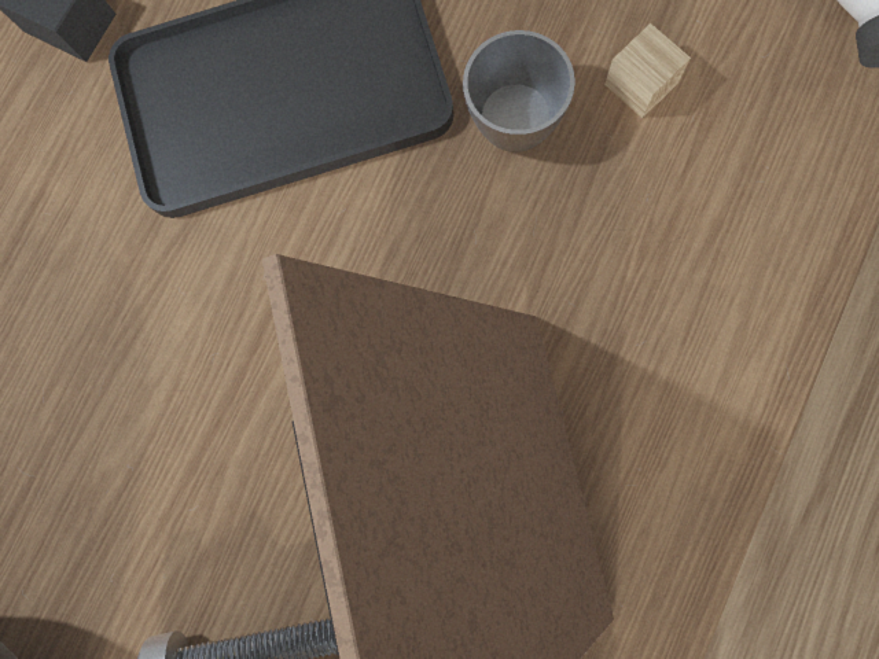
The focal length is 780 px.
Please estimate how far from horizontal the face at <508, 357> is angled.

67°

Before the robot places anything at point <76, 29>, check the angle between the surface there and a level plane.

90°

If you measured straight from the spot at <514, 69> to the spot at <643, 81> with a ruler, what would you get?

0.06 metres

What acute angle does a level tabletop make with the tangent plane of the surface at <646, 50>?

0°

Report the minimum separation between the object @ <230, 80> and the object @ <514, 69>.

0.01 metres

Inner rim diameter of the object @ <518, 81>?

0.05 metres

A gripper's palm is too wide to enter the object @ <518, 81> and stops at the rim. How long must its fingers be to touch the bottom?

0.04 metres

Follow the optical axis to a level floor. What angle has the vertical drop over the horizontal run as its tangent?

80°

